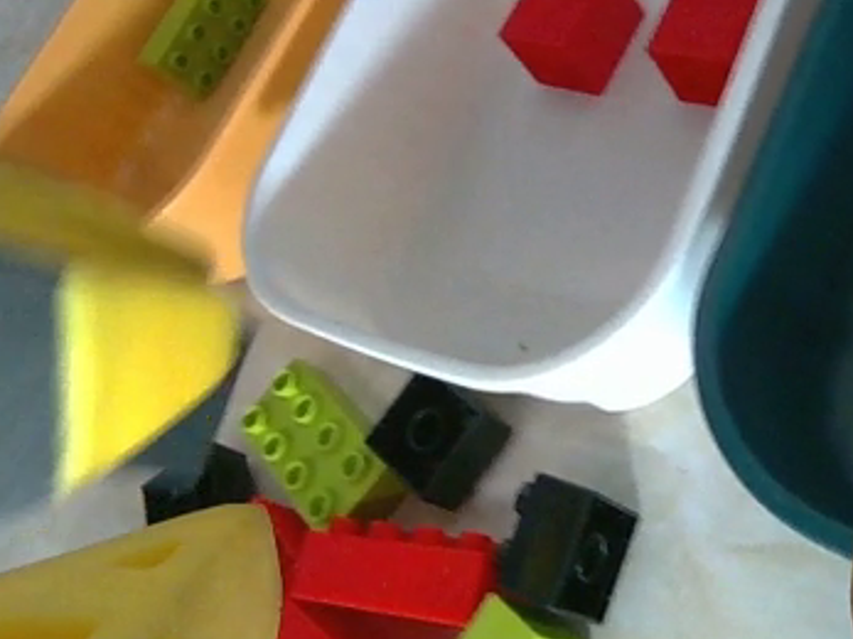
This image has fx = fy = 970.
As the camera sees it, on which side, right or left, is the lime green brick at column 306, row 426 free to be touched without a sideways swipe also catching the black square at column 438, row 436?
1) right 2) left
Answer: 2
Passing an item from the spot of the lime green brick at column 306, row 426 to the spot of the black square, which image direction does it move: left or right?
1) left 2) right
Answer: 2
